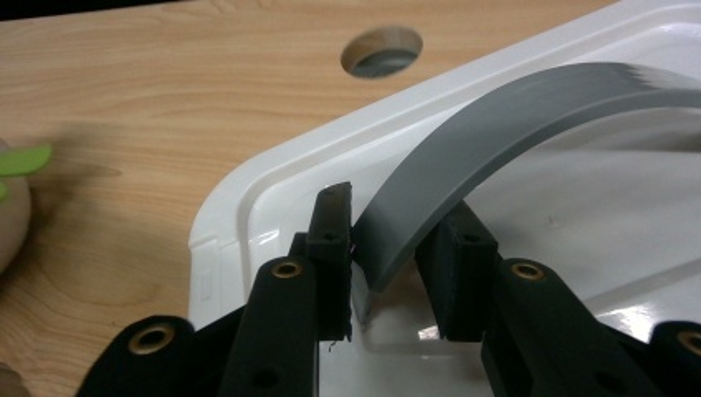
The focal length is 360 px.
> At what distance from the camera does the spot at (283,93) appear, in centimeters? Reply in plain English.
It's about 21.7 centimetres away.
> For the spot at (232,53) and the spot at (61,60), whose distance to the camera is larger? Reply in plain English.
The farther one is the spot at (61,60).
> Now determine: the spot at (136,121) or the spot at (187,270), which is farther from the camera? Reply in plain English.
The spot at (136,121) sits farther back.
> The spot at (17,240) is how far from the camera, in centimeters? Reply in plain English.
19.0 centimetres from the camera.
> How far are the spot at (61,60) and the spot at (232,53) from each other, in centimeters? Reply in plain English.
They're about 19.7 centimetres apart.
